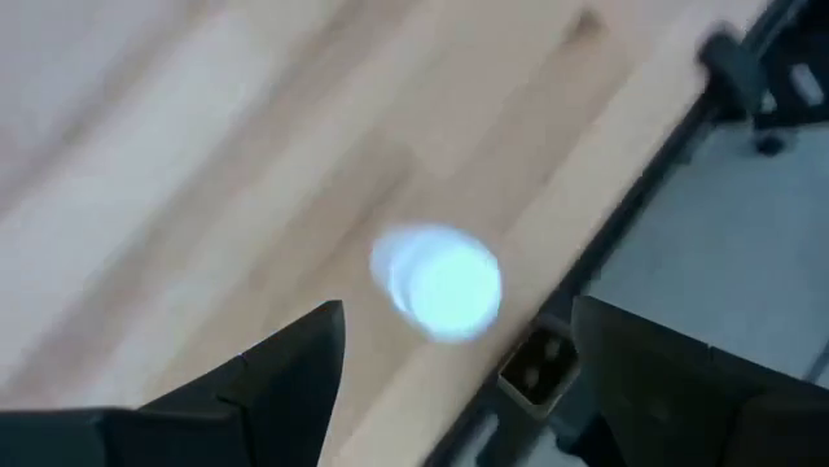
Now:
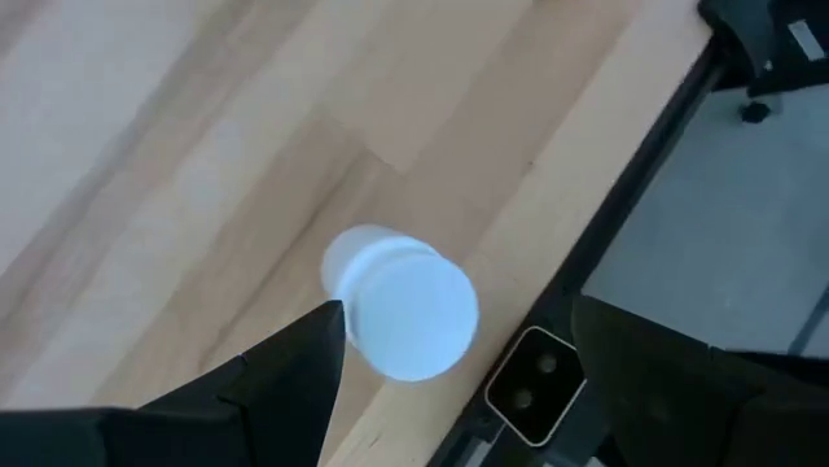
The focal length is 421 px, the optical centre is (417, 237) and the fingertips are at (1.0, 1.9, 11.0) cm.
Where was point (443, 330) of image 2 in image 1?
[476, 298]
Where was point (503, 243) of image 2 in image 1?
[522, 242]
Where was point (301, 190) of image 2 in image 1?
[358, 189]
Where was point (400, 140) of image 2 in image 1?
[441, 152]
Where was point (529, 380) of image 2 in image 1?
[537, 360]
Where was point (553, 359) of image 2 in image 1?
[558, 344]
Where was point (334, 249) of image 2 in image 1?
[383, 239]
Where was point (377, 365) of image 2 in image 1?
[427, 323]
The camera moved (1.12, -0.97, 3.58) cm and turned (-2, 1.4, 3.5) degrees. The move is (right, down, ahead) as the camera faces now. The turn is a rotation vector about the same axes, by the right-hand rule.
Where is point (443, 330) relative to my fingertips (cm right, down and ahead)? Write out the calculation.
Same point in image 1: (476, 298)
Lens distortion: small
Without the rotation = (476, 298) rotated by (2, -1.4, -3.5) degrees = (468, 280)
Parallax in y = 280 - 330 = -50 px
Pixels from centre = 280 - 237 = 43 px
Depth = (focal length × move down - pixels from centre × move ahead) / parallax = (421 × (-0.97) - 43 × 3.58) / (-50) = (-408.37 - 153.94) / (-50) = -562.31 / (-50) = 11.2 cm
Right of the camera = (x - centre x) × depth / focal length = (443 - 417) × 11.2 / 421 = 0.7 cm
Down from the camera = (y - centre y) × depth / focal length = (330 - 237) × 11.2 / 421 = 2.5 cm
From the fingertips = (right, down, depth) - fingertips = (0.7, 2.5, 11.2) - (1.0, 1.9, 11.0) = (-0.3, 0.6, 0.2) cm
Is that point where the fingertips would close? yes
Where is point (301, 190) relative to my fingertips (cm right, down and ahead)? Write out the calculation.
Same point in image 1: (358, 189)
Lens distortion: small
Without the rotation = (358, 189) rotated by (2, -1.4, -3.5) degrees = (344, 178)
Parallax in x = 344 - 301 = 43 px
Pixels from centre = 344 - 417 = -73 px
Depth = (focal length × move right - pixels from centre × move ahead) / parallax = (421 × 1.12 - (-73) × 3.58) / 43 = (471.52 - (-261.34)) / 43 = 732.86 / 43 = 17.0 cm
Right of the camera = (x - centre x) × depth / focal length = (301 - 417) × 17.0 / 421 = -4.7 cm
Down from the camera = (y - centre y) × depth / focal length = (190 - 237) × 17.0 / 421 = -1.9 cm
From the fingertips = (right, down, depth) - fingertips = (-4.7, -1.9, 17.0) - (1.0, 1.9, 11.0) = (-5.7, -3.8, 6.0) cm
Is that point where the fingertips would close? no
